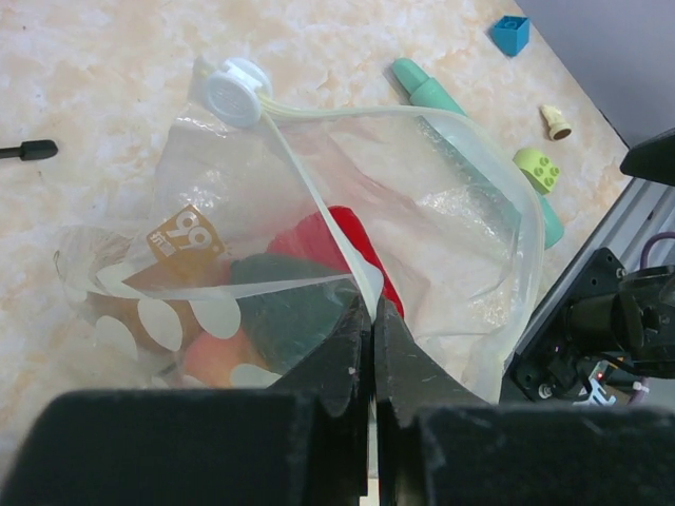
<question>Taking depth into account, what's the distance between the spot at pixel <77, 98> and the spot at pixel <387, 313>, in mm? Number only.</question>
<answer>336</answer>
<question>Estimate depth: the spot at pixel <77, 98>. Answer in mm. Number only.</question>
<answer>354</answer>
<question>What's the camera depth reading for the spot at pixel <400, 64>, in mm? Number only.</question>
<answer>436</answer>
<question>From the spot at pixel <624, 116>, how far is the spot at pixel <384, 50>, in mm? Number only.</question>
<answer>358</answer>
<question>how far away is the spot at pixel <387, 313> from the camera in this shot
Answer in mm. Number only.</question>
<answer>125</answer>
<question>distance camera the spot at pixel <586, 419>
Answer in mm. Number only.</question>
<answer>31</answer>
